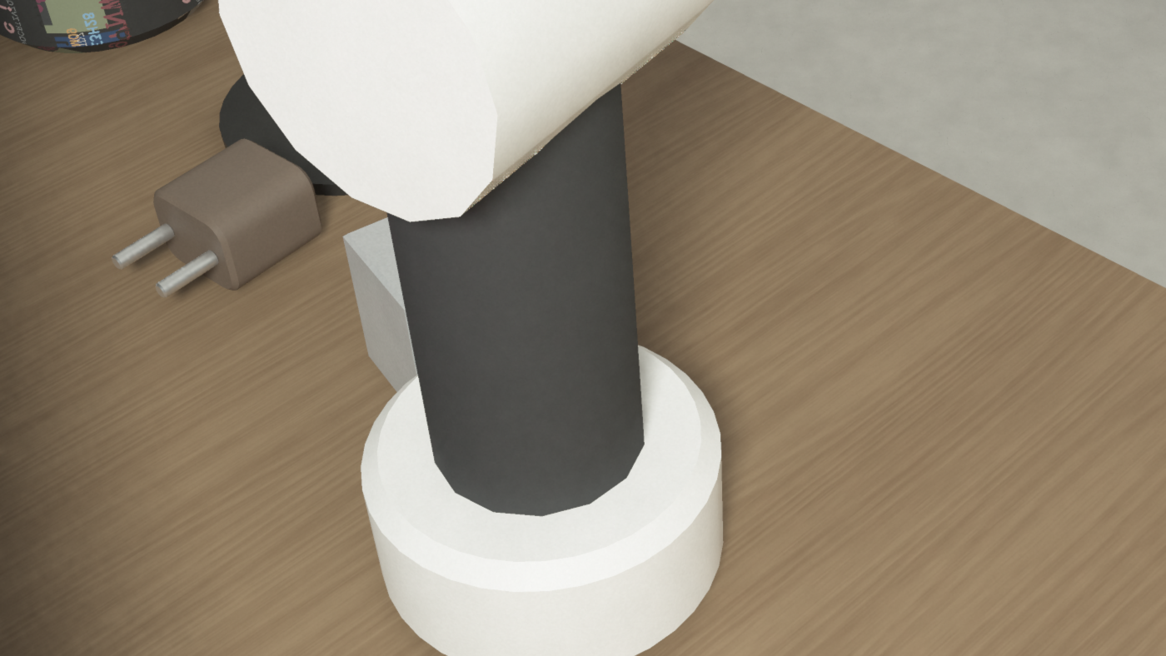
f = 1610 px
Given point (227, 106) and the plug seen at (231, 218), return the one farther from the camera. Format: JSON
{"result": "point (227, 106)"}
What's the distance to point (700, 39) from the camera position (inches)? Format: JSON
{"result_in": 88.0}
What is the depth value of point (479, 123) (inches)? Format: JSON
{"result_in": 9.2}
Would you say point (852, 4) lies more than 50 in from where the camera is? Format: JSON
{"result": true}
the depth at point (980, 156) (inches)? Format: JSON
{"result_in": 78.2}
